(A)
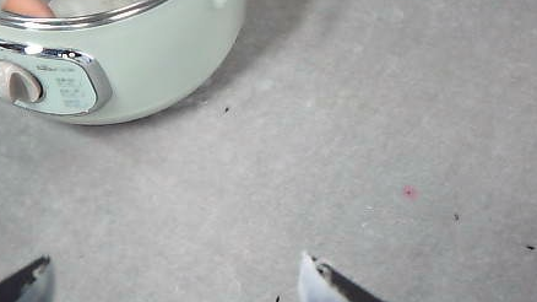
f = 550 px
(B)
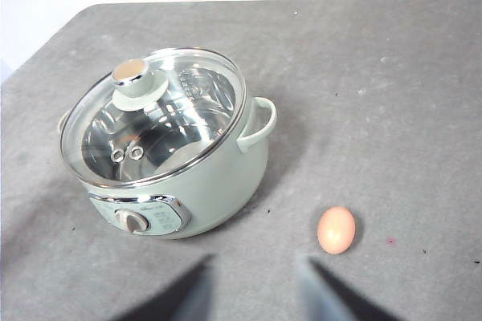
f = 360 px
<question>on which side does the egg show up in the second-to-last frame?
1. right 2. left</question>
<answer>2</answer>
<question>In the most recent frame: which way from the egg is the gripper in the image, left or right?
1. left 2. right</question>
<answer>1</answer>
